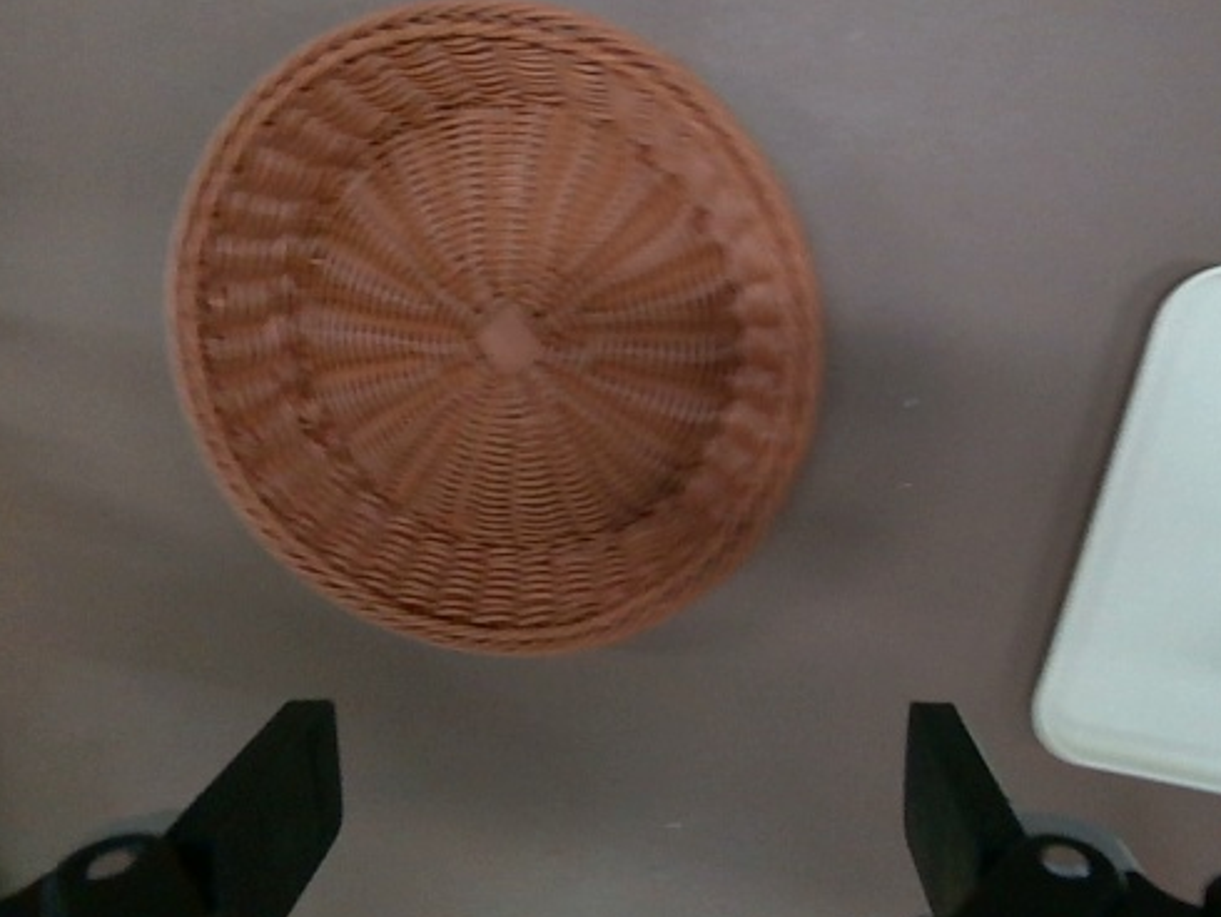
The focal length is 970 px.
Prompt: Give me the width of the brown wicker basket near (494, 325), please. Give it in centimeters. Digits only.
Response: 29.1

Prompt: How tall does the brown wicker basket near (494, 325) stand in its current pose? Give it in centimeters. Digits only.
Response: 5.8

